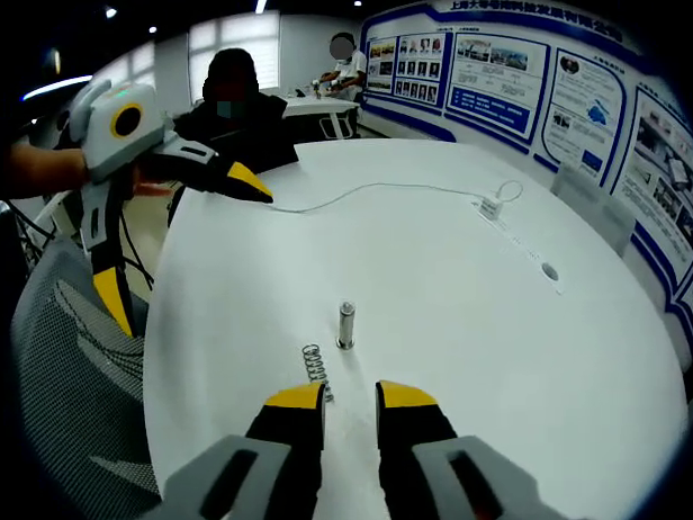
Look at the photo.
depth to point (x=523, y=331) (millimeters): 220
Euclidean point (x=335, y=332)–point (x=170, y=365) (millimeters): 181
point (x=350, y=97) ↔ point (x=437, y=202) distance (millimeters): 2330
